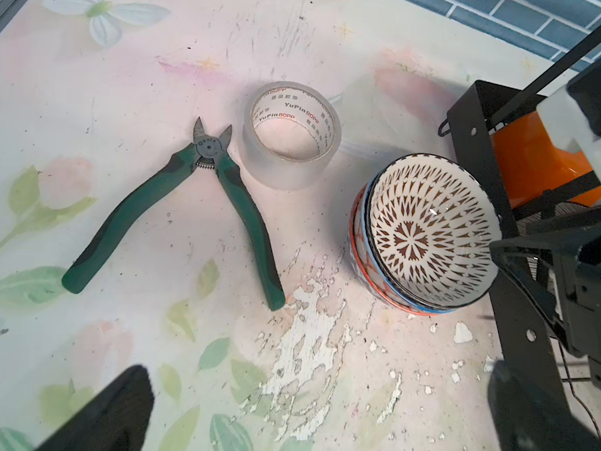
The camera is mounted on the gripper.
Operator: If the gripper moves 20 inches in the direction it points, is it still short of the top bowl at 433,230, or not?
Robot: no
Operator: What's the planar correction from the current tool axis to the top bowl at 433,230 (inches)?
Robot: 4.3 inches to the right, 3.6 inches down
